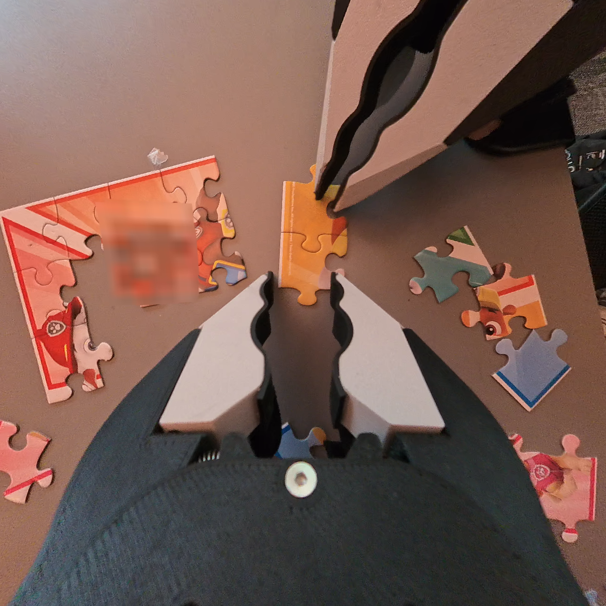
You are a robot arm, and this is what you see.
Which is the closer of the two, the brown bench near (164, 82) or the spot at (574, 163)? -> Closer: the brown bench near (164, 82)
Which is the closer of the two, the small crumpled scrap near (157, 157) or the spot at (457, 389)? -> Closer: the spot at (457, 389)
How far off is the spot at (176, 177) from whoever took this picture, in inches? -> Estimated at 6.1 in.
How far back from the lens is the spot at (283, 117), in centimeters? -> Looks like 15.7 cm.
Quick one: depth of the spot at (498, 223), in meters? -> The depth is 0.158 m.
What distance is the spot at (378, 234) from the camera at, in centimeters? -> The camera is 15.7 cm from the spot at (378, 234).
